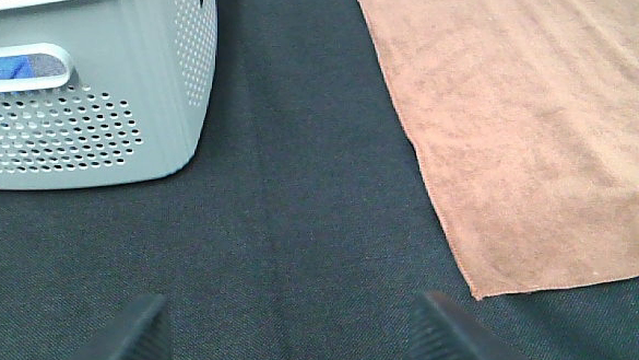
The estimated depth of the grey basket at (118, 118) from the camera is 0.39 m.
In the photo, the grey basket is found to the left of the gripper.
